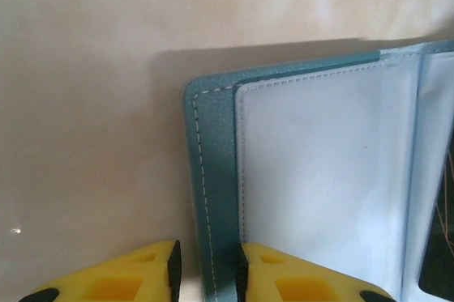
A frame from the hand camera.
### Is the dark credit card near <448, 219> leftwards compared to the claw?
no

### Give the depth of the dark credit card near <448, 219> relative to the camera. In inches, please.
4.2 inches

